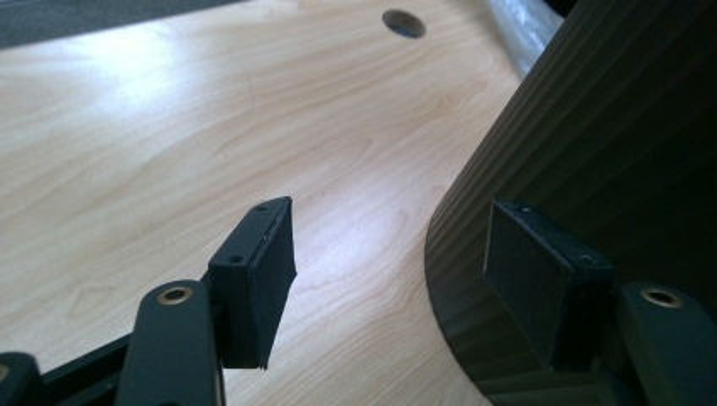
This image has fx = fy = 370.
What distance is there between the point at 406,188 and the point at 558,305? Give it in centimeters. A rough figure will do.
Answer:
20 cm
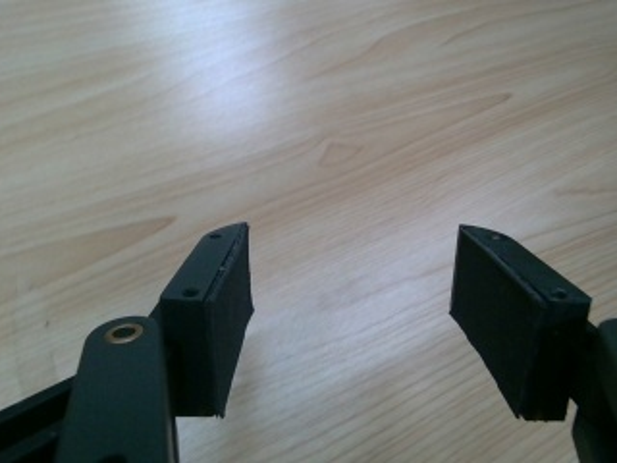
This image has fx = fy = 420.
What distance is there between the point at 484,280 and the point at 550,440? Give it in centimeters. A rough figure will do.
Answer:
8 cm
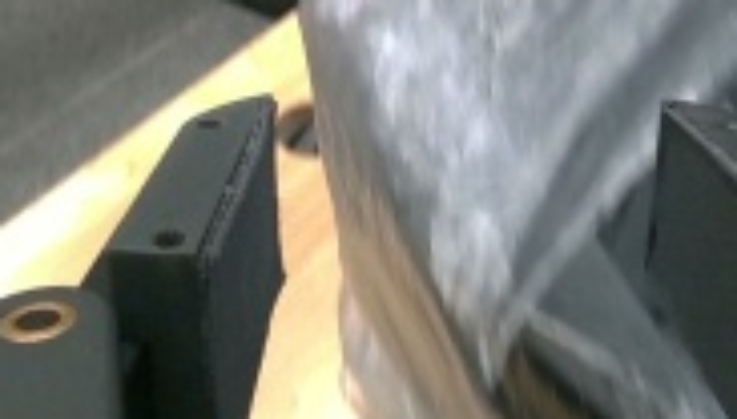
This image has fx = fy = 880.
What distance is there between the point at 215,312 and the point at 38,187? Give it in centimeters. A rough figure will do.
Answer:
140 cm
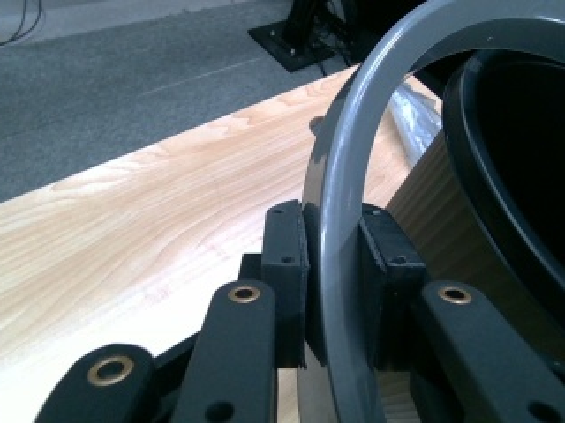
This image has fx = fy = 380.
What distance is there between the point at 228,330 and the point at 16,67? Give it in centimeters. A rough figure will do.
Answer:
163 cm
